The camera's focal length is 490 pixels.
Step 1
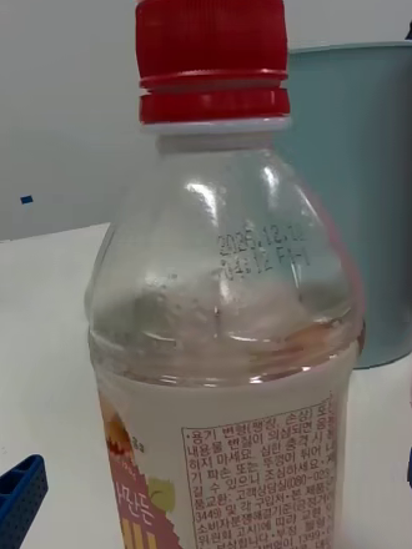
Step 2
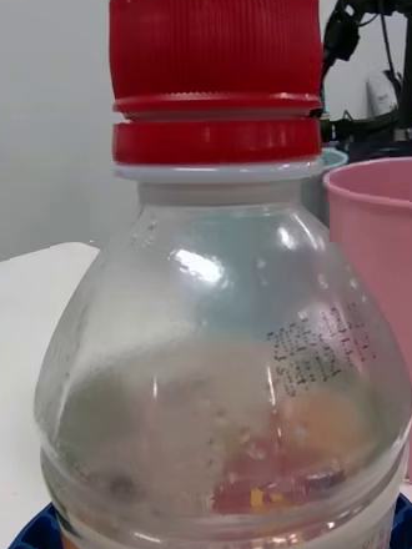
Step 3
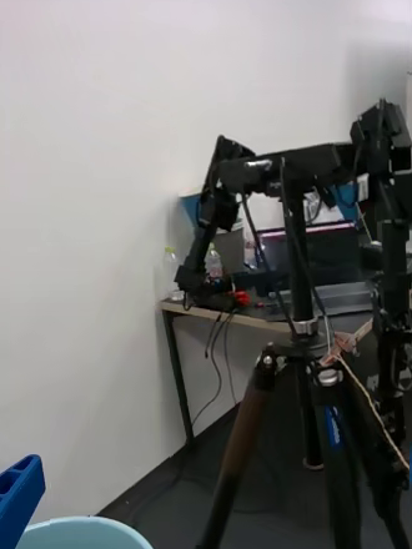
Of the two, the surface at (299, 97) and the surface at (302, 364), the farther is the surface at (299, 97).
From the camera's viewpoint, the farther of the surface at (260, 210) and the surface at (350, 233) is the surface at (260, 210).
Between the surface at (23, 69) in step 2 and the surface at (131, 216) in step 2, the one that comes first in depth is the surface at (23, 69) in step 2.
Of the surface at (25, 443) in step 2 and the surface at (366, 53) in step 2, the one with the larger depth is the surface at (366, 53) in step 2.
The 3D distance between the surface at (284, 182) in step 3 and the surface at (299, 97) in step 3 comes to 1.937 metres.
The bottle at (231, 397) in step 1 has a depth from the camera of 0.094 metres.
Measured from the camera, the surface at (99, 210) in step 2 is 1.642 metres away.
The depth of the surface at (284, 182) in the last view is 0.664 metres.
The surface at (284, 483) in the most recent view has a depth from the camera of 1.771 metres.
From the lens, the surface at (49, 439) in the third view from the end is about 0.308 metres away.
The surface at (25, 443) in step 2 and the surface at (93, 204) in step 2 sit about 1.254 metres from each other.
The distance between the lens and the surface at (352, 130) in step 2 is 1.210 metres.
